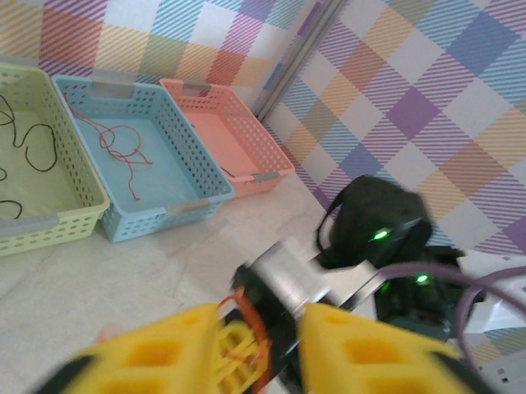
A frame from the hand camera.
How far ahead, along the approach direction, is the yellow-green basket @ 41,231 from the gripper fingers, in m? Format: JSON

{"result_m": 0.261}

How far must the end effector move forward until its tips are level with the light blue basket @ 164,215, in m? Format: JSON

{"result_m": 0.334}

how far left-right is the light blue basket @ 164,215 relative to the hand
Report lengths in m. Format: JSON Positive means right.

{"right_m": -0.133}

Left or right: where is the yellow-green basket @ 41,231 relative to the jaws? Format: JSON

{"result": "left"}

